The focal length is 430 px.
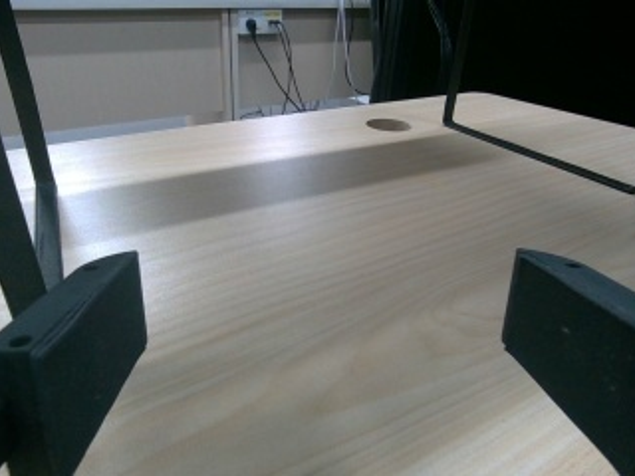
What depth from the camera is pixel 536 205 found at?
0.37m

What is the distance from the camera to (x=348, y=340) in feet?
0.69

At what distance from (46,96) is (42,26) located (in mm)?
173

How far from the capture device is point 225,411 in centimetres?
16.9

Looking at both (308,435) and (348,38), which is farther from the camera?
(348,38)

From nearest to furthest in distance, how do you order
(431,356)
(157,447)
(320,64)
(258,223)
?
(157,447) < (431,356) < (258,223) < (320,64)

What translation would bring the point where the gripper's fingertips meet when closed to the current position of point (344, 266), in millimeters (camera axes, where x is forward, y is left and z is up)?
(153, -14, -10)

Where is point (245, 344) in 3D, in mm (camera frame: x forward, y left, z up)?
(204, 35, -51)

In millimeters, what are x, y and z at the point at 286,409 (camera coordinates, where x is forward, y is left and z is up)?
(172, 13, -69)

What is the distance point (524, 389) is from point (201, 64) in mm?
1342

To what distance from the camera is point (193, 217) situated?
30.9 cm

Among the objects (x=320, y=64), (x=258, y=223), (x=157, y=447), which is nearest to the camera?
(x=157, y=447)

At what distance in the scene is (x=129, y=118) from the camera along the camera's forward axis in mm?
1257

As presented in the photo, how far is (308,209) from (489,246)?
0.427ft

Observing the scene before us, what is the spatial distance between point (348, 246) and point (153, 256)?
12.5cm

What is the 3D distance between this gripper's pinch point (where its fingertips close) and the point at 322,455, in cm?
8.3

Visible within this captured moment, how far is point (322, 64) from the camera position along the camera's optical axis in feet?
5.12

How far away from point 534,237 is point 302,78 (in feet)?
4.48

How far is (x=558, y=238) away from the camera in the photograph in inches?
12.49

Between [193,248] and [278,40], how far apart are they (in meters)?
1.33

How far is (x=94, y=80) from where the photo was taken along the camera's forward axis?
45.51 inches

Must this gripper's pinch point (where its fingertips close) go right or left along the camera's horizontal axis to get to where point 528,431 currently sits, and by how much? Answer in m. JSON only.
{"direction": "right", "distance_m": 0.080}

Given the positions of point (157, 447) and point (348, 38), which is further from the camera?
point (348, 38)

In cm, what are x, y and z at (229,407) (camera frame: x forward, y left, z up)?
(17.1, 3.6, -6.8)

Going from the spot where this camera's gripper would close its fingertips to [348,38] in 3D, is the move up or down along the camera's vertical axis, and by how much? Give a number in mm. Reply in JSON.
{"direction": "up", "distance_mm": 731}

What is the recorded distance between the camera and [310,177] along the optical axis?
0.39 m

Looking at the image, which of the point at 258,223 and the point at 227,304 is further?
the point at 258,223
